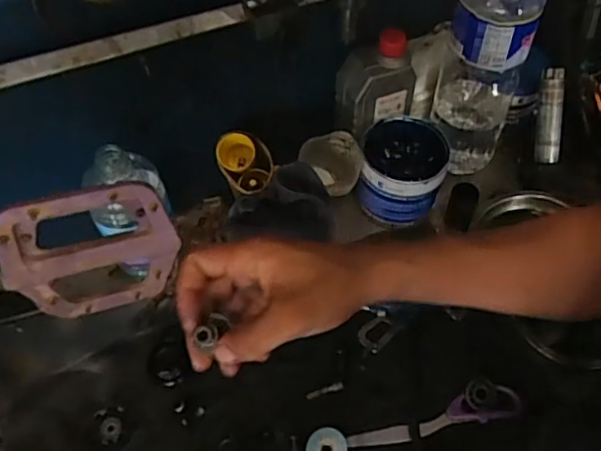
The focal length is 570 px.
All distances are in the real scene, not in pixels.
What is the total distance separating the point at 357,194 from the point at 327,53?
16.6cm

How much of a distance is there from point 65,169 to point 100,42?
0.143 metres

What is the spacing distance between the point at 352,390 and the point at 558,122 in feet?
1.308

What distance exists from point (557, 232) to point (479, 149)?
1.059 feet

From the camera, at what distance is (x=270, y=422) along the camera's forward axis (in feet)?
1.851

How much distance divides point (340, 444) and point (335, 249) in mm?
217

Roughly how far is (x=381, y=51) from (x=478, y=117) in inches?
7.10

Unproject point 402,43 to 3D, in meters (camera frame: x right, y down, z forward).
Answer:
(0.113, -0.201, 0.616)

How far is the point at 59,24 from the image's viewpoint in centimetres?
46.4

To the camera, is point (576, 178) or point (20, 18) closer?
point (20, 18)

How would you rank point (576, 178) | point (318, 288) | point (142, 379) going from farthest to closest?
1. point (576, 178)
2. point (142, 379)
3. point (318, 288)

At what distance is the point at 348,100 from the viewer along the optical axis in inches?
26.01

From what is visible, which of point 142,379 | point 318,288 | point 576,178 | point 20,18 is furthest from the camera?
point 576,178

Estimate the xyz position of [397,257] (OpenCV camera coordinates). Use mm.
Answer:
(69, 22, 402)

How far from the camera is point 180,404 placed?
57.5 cm

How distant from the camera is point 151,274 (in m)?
0.392

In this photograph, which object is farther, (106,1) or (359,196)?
(359,196)

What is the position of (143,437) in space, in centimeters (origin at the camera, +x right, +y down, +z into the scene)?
(-14.1, 19.3, 56.1)

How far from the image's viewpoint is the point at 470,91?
0.721m

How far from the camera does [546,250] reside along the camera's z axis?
409 mm

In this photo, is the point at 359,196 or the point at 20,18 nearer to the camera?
the point at 20,18

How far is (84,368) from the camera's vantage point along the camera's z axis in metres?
0.595

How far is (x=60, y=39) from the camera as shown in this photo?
0.472 m
